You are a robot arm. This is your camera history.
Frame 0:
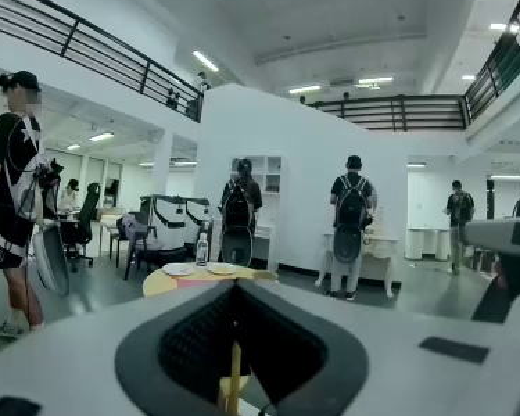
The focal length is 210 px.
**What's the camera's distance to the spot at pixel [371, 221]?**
About 2.49 metres.

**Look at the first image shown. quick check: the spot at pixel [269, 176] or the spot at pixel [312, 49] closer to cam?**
The spot at pixel [269, 176].

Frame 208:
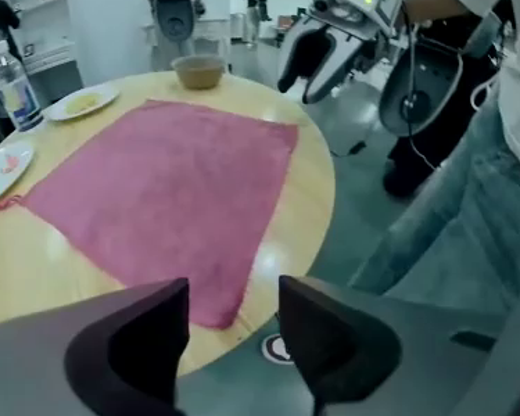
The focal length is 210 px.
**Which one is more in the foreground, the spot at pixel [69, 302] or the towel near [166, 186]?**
The spot at pixel [69, 302].

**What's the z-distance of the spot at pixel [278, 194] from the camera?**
About 0.22 metres.

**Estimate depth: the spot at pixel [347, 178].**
About 1.49 metres.

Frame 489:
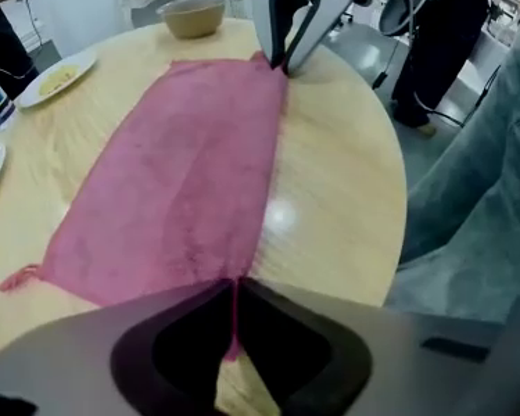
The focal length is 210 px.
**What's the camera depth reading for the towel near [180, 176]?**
About 0.14 metres.

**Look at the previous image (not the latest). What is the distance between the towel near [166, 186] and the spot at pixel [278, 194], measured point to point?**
About 0.12 metres.

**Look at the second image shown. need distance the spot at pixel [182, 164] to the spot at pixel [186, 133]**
About 0.07 metres.

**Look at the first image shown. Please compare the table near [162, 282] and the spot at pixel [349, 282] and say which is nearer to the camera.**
The table near [162, 282].

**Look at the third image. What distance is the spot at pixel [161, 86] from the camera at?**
About 0.19 metres.

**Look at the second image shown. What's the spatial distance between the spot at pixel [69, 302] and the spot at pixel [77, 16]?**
About 2.92 metres.

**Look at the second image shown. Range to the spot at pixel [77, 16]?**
About 1.13 metres.

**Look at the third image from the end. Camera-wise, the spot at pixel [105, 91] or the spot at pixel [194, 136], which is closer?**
The spot at pixel [105, 91].

